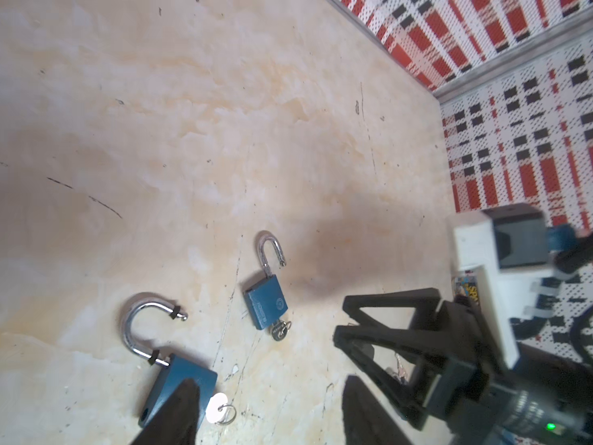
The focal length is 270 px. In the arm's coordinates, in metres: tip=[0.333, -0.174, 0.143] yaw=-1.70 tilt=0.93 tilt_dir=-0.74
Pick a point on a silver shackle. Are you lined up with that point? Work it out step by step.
Silver shackle: at (156, 302)
Going straight down, the gripper lands at: (158, 356)
Gap right in the image ≈ -0.004 m
Gap up in the image ≈ 0.035 m
Image right, in the arm's axes = (cos(yaw), sin(yaw)) = (cos(-1.70), sin(-1.70)) = (-0.129, -0.992)
Image up, in the arm's axes = (-sin(yaw), cos(yaw)) = (0.992, -0.129)
Move = gap right × image right + gap up × image up = -0.004 × (-0.129, -0.992) + 0.035 × (0.992, -0.129) = (0.035, -0.001) m
New position = tip + move = (0.333, -0.174) + (0.035, -0.001) = (0.368, -0.175) m
Length of the move = √(0.035² + (-0.001)²) = 0.035 m
Lined up (within 0.02 m)? 0.035 ≥ 0.02, so no
